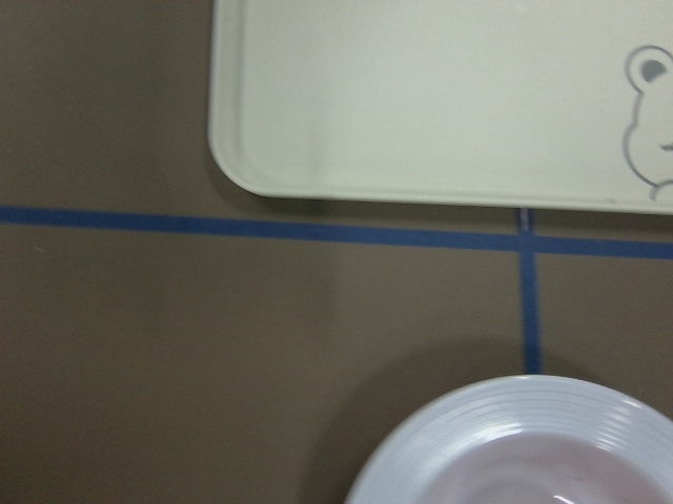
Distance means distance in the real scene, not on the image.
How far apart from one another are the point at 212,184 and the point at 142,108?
0.064m

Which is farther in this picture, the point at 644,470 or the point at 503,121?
the point at 503,121

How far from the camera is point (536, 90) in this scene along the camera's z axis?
301mm

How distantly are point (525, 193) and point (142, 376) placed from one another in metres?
0.240

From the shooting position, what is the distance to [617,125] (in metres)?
0.298

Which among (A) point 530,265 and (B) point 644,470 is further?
(A) point 530,265

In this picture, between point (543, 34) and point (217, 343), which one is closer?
point (217, 343)

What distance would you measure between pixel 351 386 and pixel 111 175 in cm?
18.4

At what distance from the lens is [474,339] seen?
275 millimetres

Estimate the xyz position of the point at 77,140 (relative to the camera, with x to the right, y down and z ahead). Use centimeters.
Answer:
(-15.4, -6.8, 29.0)

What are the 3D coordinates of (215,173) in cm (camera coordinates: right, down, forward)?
(-7.2, -4.8, 28.7)

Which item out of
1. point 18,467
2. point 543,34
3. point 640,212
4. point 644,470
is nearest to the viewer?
point 644,470

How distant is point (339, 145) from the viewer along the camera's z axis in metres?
0.292

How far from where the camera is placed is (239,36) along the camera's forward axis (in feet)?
0.991

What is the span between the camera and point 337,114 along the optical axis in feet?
0.969

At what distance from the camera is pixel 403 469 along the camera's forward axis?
235mm

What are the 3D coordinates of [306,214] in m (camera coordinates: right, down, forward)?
(-0.018, -0.023, 0.285)

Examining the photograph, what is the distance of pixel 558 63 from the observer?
0.305m

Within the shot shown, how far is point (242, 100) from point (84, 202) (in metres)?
0.110

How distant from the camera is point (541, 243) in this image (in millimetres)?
286

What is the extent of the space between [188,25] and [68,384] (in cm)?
22.3

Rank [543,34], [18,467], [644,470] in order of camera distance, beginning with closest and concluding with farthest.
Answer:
[644,470] → [18,467] → [543,34]

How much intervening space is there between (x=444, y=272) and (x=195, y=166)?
0.158m
